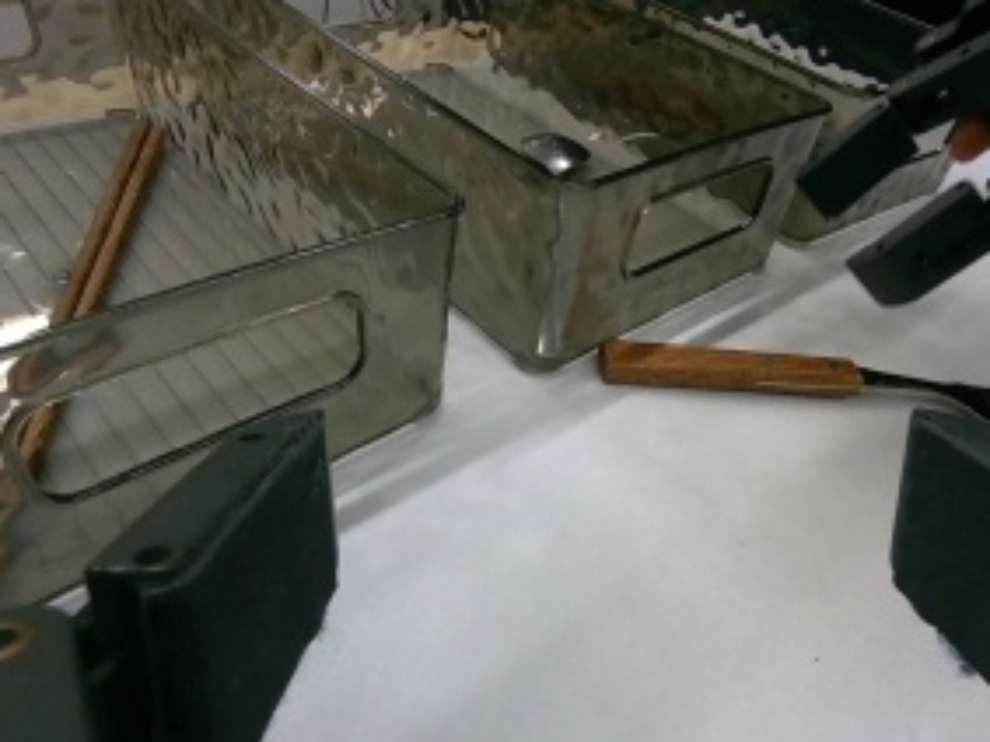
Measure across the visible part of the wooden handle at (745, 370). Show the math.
True size ~ 10.0 cm
Opposite edges: (599, 360), (861, 378)
Apparent size = sqrt((861 - 599)**2 + (378 - 360)**2) = 263 px
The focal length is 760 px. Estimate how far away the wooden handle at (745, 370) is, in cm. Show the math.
Distance from the camera = focal length * true size / apparent size = 760 * 10.0 / 263 = 28.9 cm
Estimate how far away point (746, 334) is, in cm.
31.3
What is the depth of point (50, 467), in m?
0.212
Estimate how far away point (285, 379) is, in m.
0.251
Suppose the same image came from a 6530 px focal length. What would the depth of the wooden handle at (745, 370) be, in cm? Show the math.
Distance from the camera = focal length * true size / apparent size = 6530 * 10.0 / 263 = 248.3 cm
